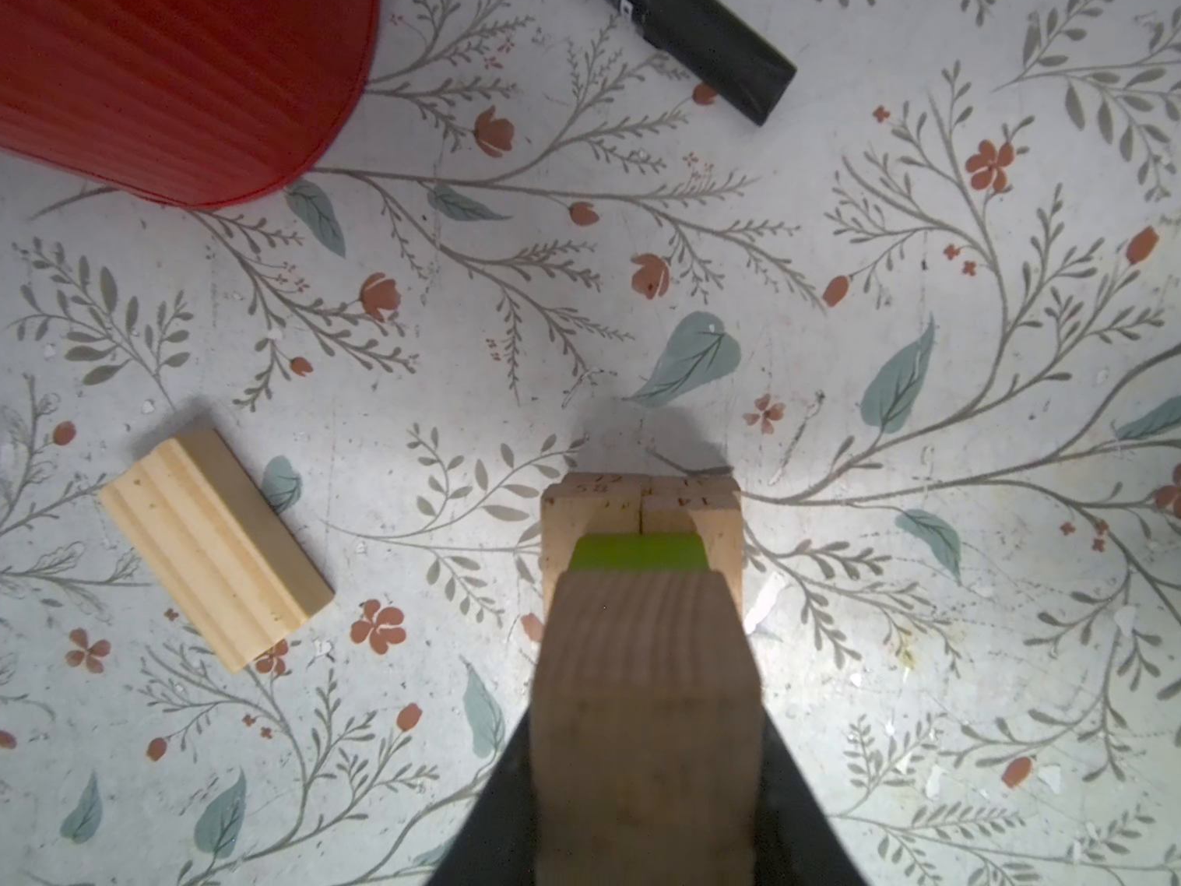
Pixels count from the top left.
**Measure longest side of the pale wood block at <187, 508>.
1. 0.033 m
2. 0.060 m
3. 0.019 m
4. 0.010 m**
2. 0.060 m

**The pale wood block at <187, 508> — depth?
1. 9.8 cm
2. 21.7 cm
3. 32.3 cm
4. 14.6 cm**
4. 14.6 cm

